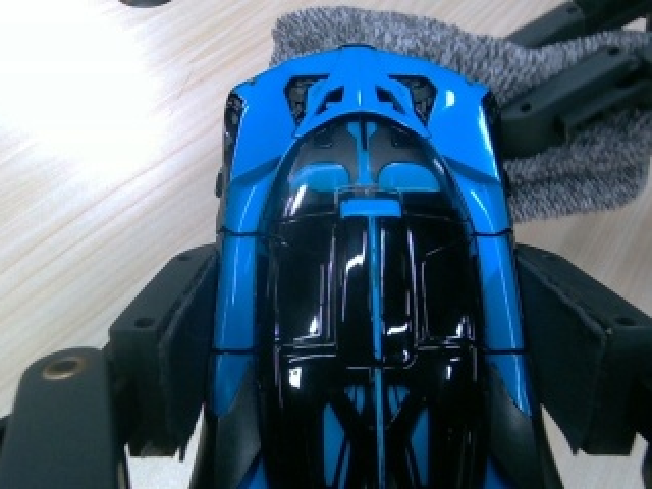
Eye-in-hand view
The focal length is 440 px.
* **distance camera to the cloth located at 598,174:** 14.8 cm
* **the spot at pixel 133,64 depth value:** 29.3 cm
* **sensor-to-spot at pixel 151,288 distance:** 7.5 cm
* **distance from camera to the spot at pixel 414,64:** 10.3 cm
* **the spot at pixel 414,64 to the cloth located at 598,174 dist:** 8.5 cm
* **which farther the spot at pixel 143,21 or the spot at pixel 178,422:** The spot at pixel 143,21
